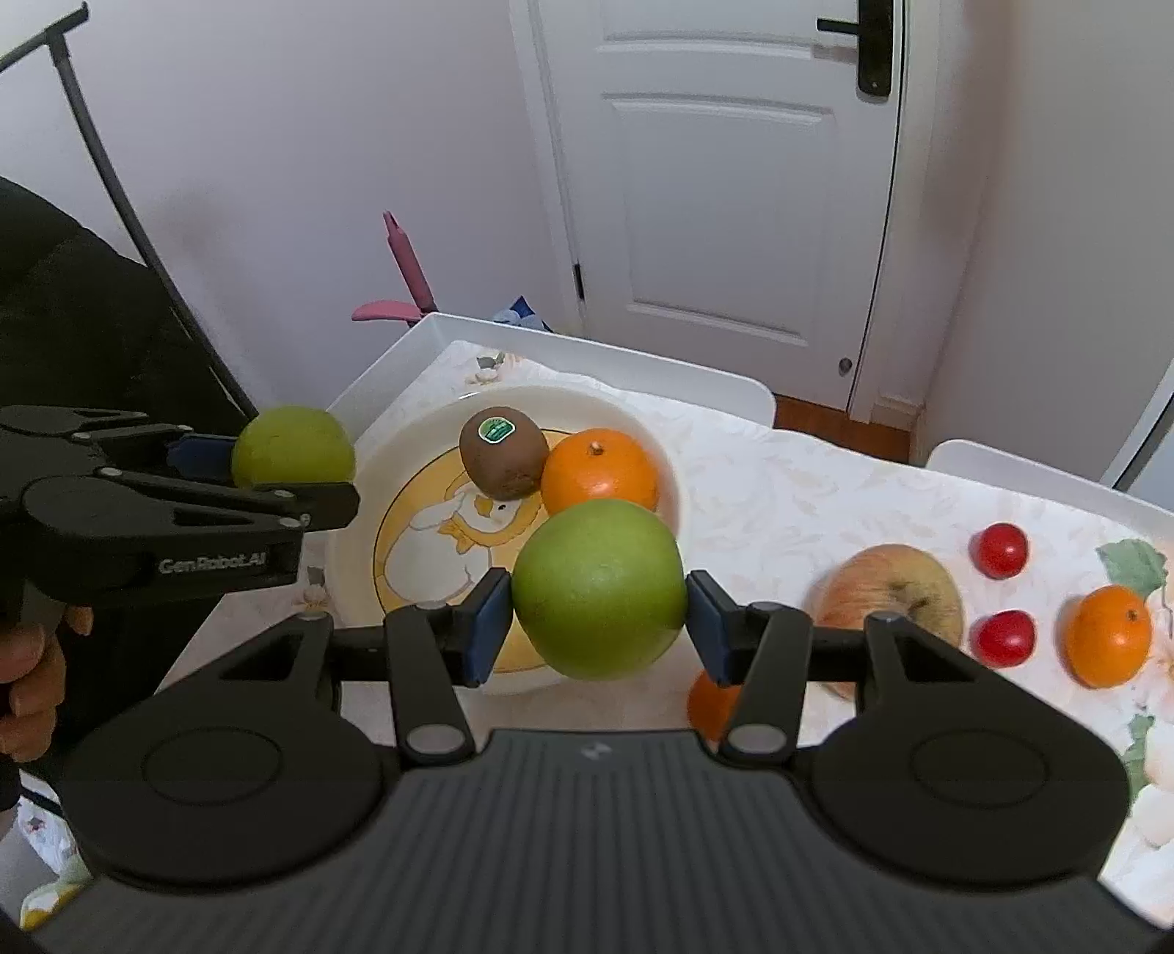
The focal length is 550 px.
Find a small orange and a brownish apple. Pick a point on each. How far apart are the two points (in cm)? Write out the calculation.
Small orange: at (596, 461), depth ≈ 26.8 cm
Brownish apple: at (894, 577), depth ≈ 19.6 cm
Offset in the image plane ≈ 13.0 cm
Depth offset = 26.8 − 19.6 = 7.2 cm
Total distance = √(offset in the image plane² + depth offset²) = √(13.0² + 7.2²) = 14.9 cm
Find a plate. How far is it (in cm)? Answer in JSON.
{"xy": [425, 534], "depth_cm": 30.9}
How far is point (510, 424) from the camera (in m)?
0.308
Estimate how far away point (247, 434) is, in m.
0.193
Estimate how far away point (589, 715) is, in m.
0.234
